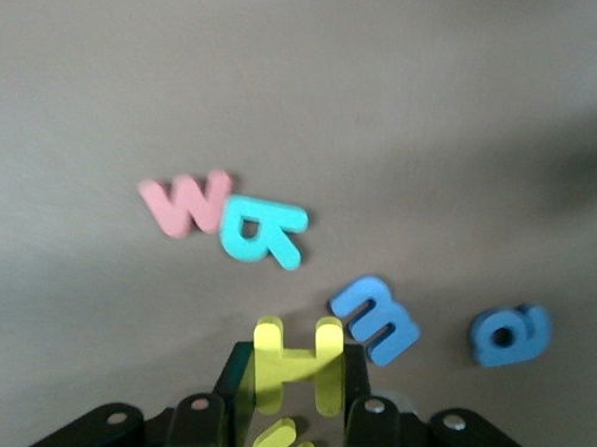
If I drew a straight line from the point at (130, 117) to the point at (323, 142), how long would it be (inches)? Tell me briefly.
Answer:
About 3.2 inches, straight-line.
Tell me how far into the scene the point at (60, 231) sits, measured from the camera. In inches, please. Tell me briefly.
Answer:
Approximately 7.7 inches.
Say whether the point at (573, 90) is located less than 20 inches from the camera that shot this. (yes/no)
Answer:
Yes.
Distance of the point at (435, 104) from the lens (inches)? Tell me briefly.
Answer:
Roughly 7.6 inches from the viewpoint.
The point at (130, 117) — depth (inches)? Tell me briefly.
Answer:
Around 7.5 inches.
